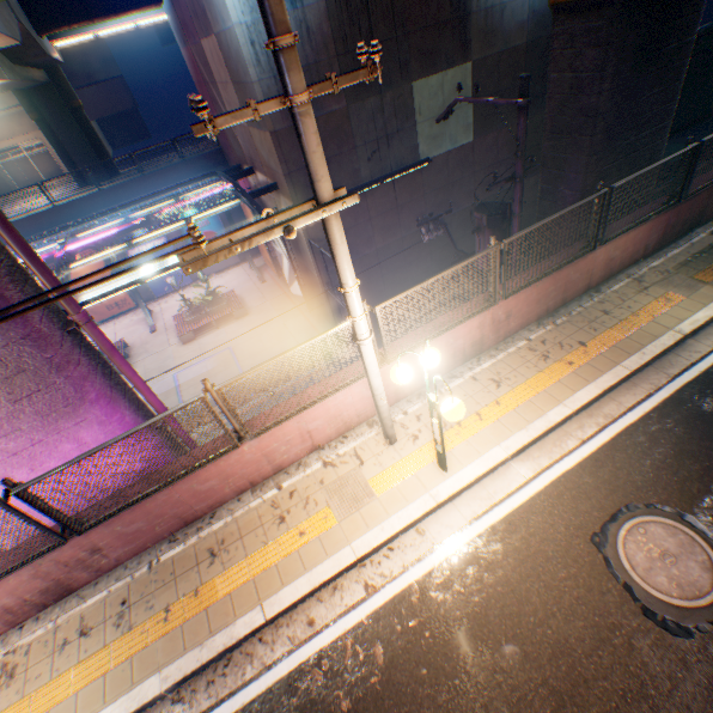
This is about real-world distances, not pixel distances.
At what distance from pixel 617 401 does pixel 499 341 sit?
7.39 ft

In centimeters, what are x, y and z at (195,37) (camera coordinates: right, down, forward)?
(-697, -1383, 1666)

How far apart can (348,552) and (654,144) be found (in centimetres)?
1164

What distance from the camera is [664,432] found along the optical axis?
5839 mm

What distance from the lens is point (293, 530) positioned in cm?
581

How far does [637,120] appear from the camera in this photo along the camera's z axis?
28.3ft

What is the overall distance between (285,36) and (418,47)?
600 inches

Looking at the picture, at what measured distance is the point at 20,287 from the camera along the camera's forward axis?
5.46m

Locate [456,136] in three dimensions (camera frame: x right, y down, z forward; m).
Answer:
(4.56, -9.99, 17.33)

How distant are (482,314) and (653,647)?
495 cm

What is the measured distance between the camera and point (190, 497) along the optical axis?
5.94 meters

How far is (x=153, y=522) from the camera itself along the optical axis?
19.2 ft

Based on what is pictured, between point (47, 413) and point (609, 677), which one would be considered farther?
point (47, 413)

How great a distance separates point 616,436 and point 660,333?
2500 mm

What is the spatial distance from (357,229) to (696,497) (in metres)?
15.2

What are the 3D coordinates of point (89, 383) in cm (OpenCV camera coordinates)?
(-422, 43, 610)

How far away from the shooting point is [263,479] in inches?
256

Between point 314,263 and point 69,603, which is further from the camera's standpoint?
point 314,263

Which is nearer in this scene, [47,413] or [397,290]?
[47,413]

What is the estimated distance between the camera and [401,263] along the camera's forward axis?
19598 mm

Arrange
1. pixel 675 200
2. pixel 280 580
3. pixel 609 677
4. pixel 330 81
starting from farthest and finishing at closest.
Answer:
pixel 675 200 → pixel 280 580 → pixel 609 677 → pixel 330 81

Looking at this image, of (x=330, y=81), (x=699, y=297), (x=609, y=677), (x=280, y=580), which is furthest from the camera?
(x=699, y=297)

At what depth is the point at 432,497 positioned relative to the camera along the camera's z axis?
5.70 metres
